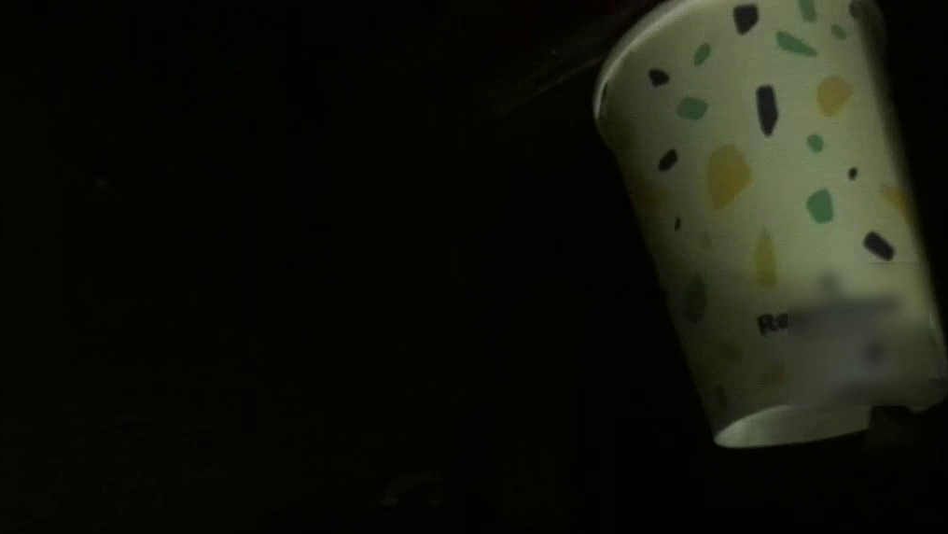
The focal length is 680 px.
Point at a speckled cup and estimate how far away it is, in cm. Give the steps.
Location: (761, 215)
Opposite edges: (646, 240), (907, 187)
Apparent size = sqrt((907 - 646)**2 + (240 - 187)**2) = 266 px
Actual size ~ 6.8 cm
Depth = focal length * actual size / apparent size = 680 * 6.8 / 266 = 17.4 cm
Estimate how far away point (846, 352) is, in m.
0.158
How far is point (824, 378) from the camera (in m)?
0.158
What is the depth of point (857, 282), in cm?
16.1
